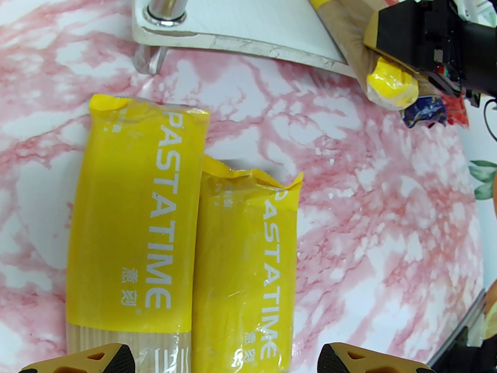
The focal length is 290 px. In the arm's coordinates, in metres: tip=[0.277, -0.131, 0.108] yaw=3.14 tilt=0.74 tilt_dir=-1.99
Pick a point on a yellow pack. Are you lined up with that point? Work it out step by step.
Yellow pack: at (131, 249)
Spot straight below the gripper: (165, 319)
Error right in the picture ≈ -0.021 m
Error up in the picture ≈ 0.041 m
Picture right, in the arm's axes = (cos(yaw), sin(yaw)) = (cos(3.14), sin(3.14)) = (-1.000, 0.002)
Picture up, in the arm's axes = (-sin(yaw), cos(yaw)) = (-0.002, -1.000)
Move = error right * picture right + error up * picture up = -0.021 * (-1.000, 0.002) + 0.041 * (-0.002, -1.000) = (0.021, -0.041) m
Goal = tip + move = (0.277, -0.131) + (0.021, -0.041) = (0.298, -0.172) m
Distance to move = sqrt(0.021^2 + (-0.041)^2) = 0.046 m
Lined up (within 0.02 m)? 0.046 >= 0.02, so no
